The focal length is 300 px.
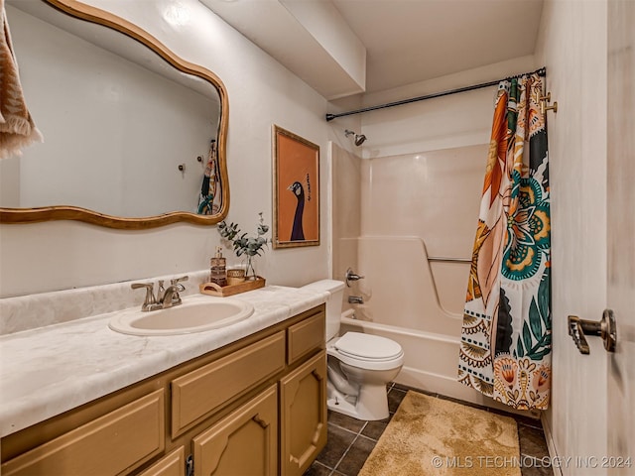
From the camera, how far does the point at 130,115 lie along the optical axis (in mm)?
1224

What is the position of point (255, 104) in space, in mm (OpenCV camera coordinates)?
(-372, -801, 1814)

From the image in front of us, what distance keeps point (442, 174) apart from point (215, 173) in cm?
201

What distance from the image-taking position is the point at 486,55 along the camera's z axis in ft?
7.85

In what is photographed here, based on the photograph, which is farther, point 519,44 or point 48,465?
point 519,44

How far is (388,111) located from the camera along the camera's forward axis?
2949 millimetres

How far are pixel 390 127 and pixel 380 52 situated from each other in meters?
0.74

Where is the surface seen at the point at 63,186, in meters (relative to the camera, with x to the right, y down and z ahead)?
(-0.86, -0.17, 1.02)

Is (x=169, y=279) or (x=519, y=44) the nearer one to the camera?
(x=169, y=279)

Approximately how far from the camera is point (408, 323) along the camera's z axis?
105 inches

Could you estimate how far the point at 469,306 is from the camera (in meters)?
1.98

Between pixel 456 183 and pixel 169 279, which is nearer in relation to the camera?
pixel 169 279

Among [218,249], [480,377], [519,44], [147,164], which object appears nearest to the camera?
[147,164]

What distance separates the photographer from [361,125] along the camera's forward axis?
309 cm

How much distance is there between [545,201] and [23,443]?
2.19m

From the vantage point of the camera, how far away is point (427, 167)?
2770mm

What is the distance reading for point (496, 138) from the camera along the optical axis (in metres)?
1.98

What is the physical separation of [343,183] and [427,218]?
0.83 metres

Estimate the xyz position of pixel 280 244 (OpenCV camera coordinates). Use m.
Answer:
(-0.25, 0.04, 2.00)

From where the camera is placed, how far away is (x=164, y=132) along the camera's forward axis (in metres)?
1.35

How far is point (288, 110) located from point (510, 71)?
1.88 meters

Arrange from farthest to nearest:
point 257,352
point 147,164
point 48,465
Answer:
point 147,164 > point 257,352 > point 48,465

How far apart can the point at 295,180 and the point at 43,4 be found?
142 centimetres
